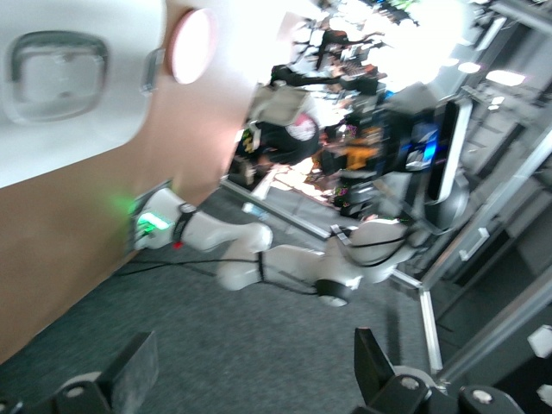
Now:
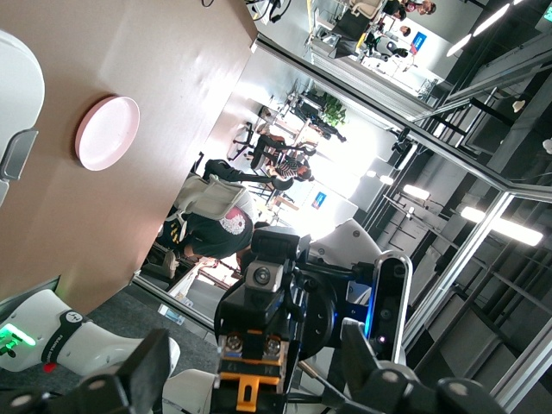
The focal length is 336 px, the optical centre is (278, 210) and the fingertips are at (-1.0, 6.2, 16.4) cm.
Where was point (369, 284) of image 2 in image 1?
[431, 123]
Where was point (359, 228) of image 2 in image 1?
[426, 85]
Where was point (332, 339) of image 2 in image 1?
[400, 166]
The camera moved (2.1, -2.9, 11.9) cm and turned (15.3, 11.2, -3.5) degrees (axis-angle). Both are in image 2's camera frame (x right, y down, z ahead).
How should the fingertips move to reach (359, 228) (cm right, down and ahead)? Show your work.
Match in image 1: (426, 85)
Lens distortion: small, but the point shifts too little to triangulate reliably
Depth ~ 26.7 cm
Right of the camera = (x - centre x) * depth / focal length = (359 - 278) * 26.7 / 336 = 6.4 cm
Down from the camera = (y - centre y) * depth / focal length = (228 - 210) * 26.7 / 336 = 1.4 cm
From the fingertips = (right, down, depth) - fingertips = (6.4, 1.4, 26.7) - (-1.0, 6.2, 16.4) = (7.4, -4.8, 10.3) cm
If I closed now, would that point be between the fingertips? no
